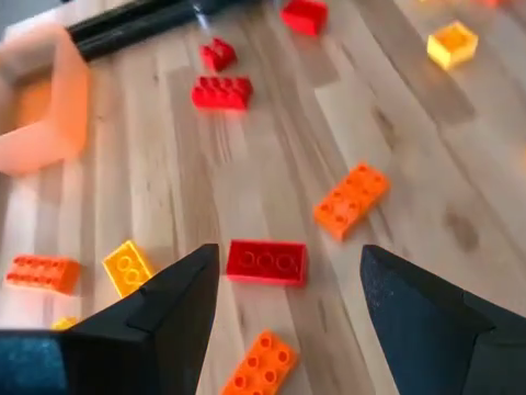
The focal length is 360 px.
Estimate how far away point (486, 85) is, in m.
0.338
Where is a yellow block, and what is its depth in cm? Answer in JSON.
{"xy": [453, 42], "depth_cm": 35.2}
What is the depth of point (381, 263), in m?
0.091
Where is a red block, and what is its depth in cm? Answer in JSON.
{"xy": [267, 262], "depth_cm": 28.9}
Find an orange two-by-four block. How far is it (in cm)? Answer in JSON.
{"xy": [361, 190], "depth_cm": 29.7}
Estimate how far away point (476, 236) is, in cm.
27.8
